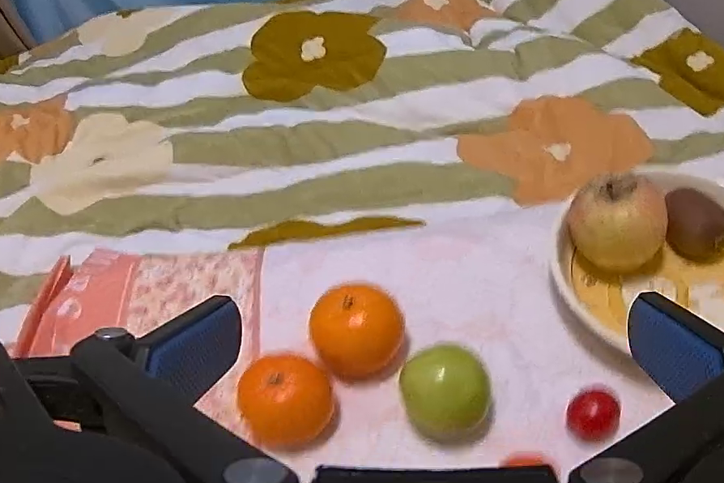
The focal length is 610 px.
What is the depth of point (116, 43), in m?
1.15
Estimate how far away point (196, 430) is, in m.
0.07
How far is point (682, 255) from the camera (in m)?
0.43
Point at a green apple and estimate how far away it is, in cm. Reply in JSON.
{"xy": [445, 391], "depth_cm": 31.4}
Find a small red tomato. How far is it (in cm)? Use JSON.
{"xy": [594, 414], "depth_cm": 31.6}
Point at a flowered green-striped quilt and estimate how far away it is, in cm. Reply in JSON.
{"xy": [315, 119], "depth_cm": 91.4}
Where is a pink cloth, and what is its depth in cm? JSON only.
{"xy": [137, 297], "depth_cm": 41.9}
